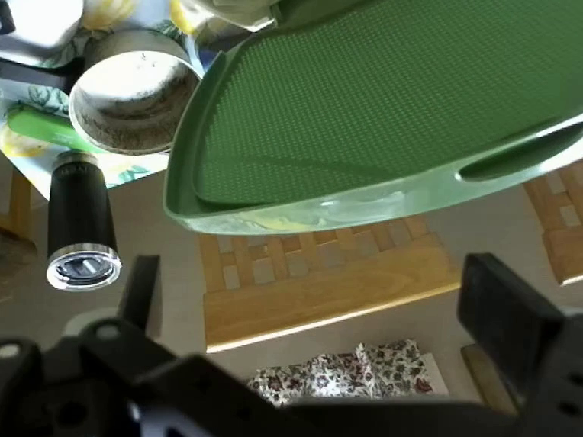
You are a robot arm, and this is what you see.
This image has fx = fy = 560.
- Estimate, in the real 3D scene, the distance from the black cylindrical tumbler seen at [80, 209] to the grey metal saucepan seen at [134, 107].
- 15.0 centimetres.
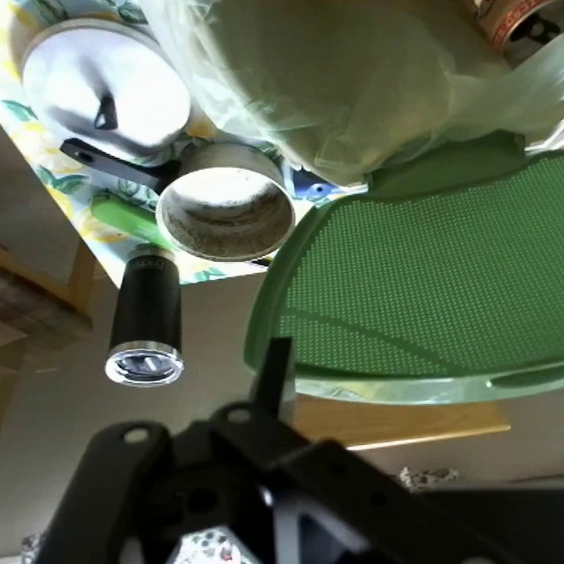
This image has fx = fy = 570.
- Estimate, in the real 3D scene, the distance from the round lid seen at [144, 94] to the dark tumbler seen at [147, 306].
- 27.6 centimetres.
